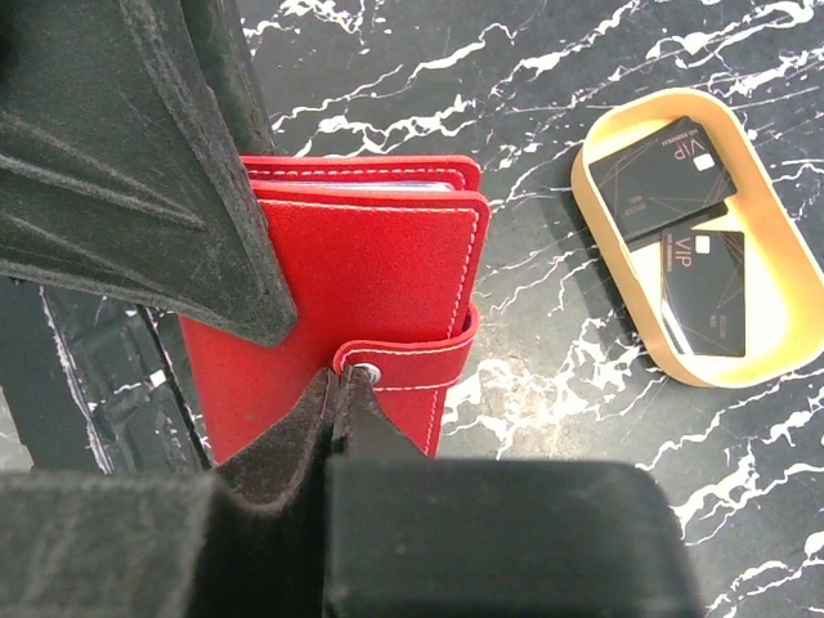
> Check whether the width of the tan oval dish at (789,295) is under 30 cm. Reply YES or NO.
YES
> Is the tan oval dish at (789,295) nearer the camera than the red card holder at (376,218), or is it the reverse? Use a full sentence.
Between the tan oval dish at (789,295) and the red card holder at (376,218), the lens is nearest to the red card holder.
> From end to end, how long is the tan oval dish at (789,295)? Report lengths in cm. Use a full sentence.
The length of the tan oval dish at (789,295) is about 19.3 cm.
